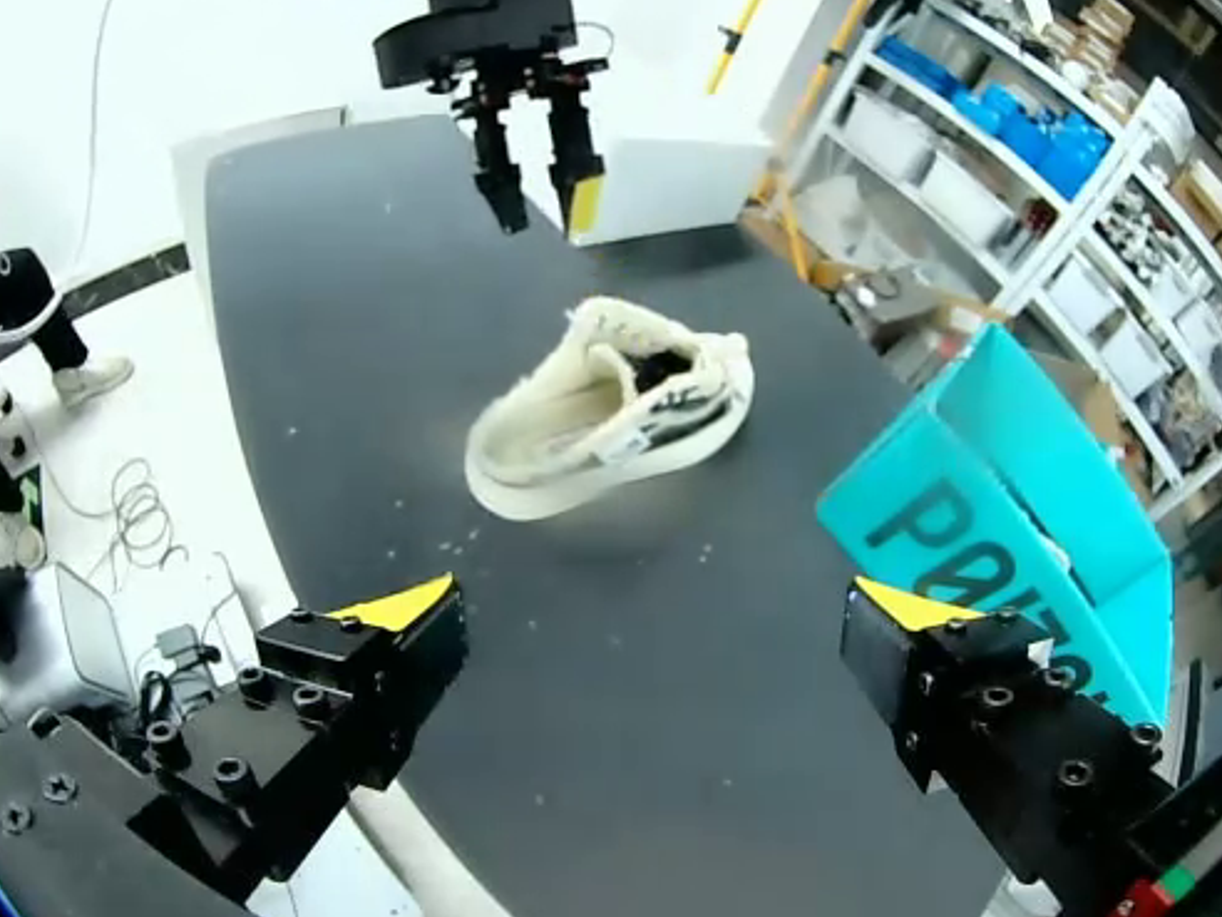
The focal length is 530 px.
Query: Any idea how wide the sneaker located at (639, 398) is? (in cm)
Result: Maybe 12.8 centimetres.
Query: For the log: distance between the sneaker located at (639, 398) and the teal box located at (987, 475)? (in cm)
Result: It's about 25.1 centimetres.
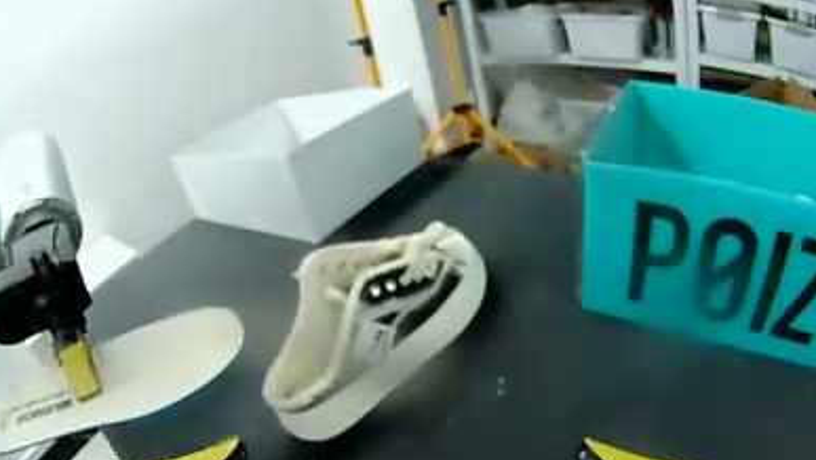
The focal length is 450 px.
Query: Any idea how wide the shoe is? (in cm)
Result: Maybe 13.8 centimetres.
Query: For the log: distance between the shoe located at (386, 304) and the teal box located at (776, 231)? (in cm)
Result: It's about 32.0 centimetres.
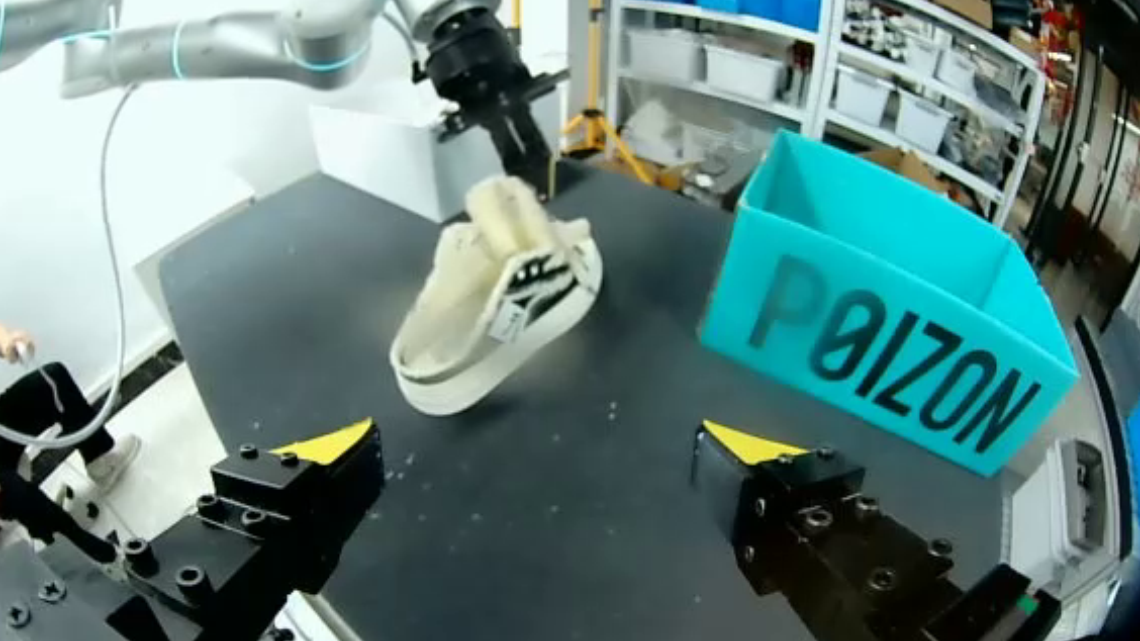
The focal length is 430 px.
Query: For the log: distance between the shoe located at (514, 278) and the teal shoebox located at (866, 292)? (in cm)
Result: It's about 28.5 centimetres.
